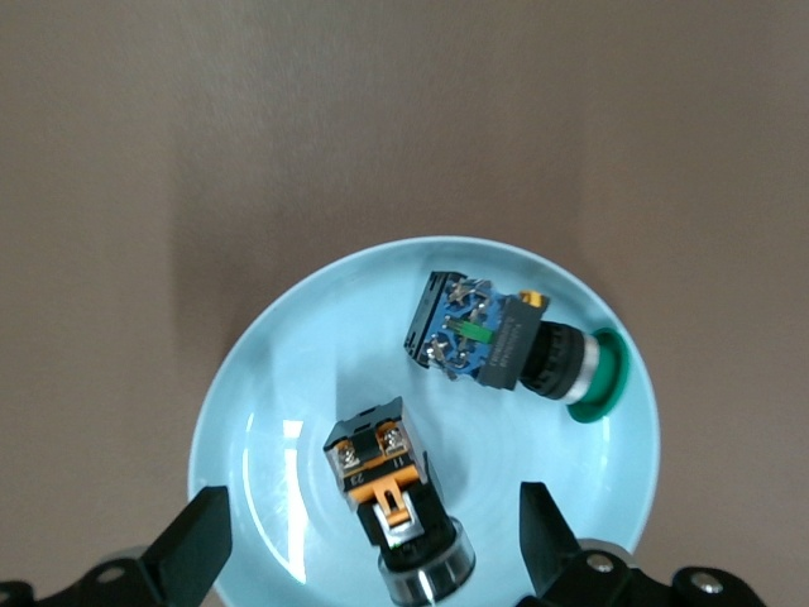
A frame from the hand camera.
Centering the claw on the orange switch @ (393, 500) means moving it 0.5 centimeters right and 0.1 centimeters down.
Centering the claw on the blue-and-teal switch @ (506, 343) means moving it 4.4 centimeters right and 5.0 centimeters up.
Ignoring sideways offset, the blue-and-teal switch @ (506, 343) is ahead of the fingertips along the gripper's pointing direction by 1.0 centimeters.
